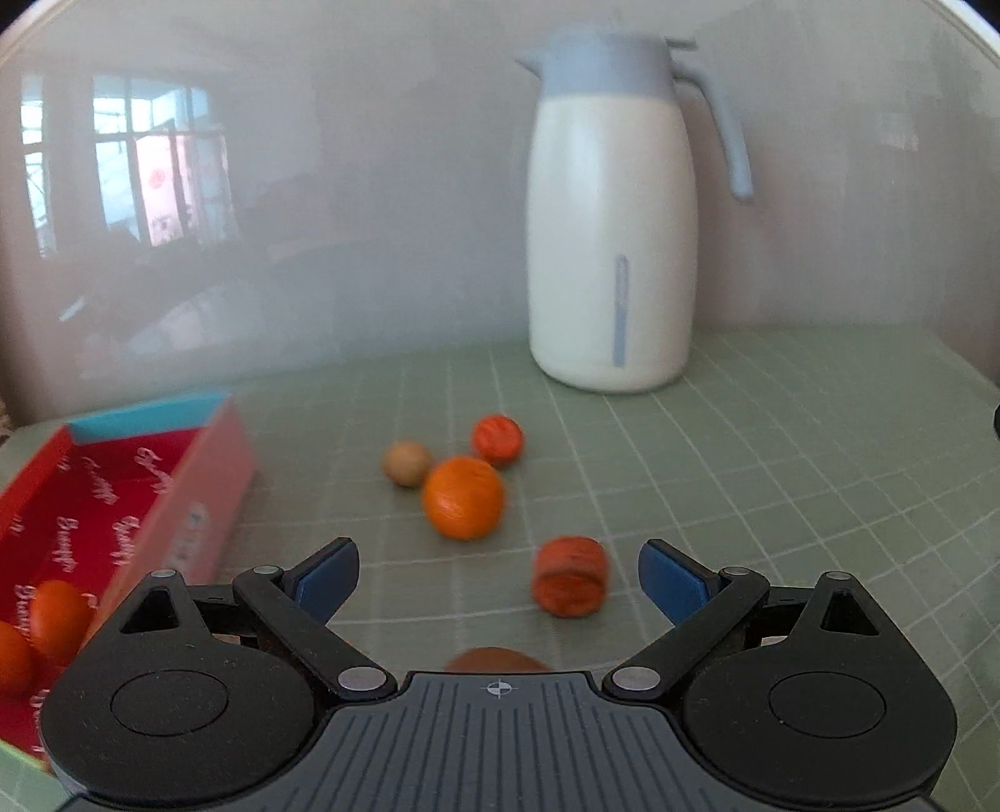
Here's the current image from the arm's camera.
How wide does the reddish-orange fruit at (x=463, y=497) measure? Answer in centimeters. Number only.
3.8

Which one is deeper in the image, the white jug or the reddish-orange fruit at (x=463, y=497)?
white jug

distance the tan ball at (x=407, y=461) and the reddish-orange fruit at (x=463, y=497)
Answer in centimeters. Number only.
5.6

